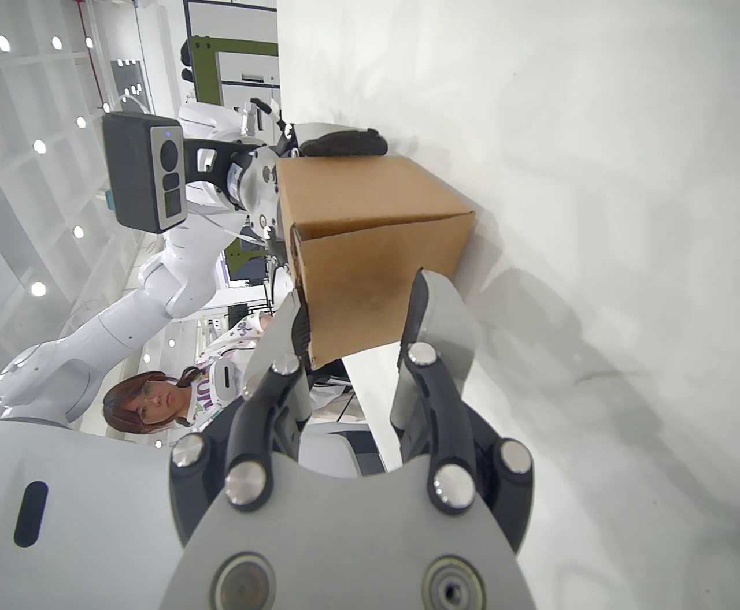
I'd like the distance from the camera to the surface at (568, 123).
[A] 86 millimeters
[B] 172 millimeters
A

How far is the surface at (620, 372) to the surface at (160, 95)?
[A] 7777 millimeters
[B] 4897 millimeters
A

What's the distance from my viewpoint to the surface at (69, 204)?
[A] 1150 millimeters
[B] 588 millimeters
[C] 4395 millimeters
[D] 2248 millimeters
C

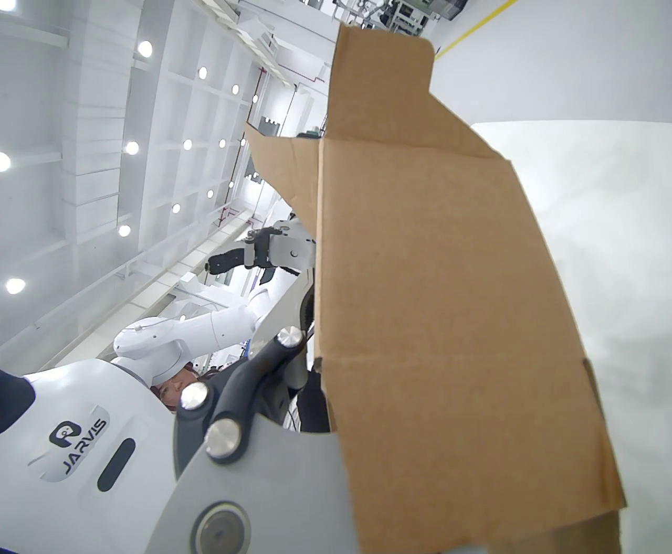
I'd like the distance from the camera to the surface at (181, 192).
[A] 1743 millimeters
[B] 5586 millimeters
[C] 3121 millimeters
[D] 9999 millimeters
B

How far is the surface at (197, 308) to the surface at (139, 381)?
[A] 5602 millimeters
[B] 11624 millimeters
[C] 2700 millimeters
A

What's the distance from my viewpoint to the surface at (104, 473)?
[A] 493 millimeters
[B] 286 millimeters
B

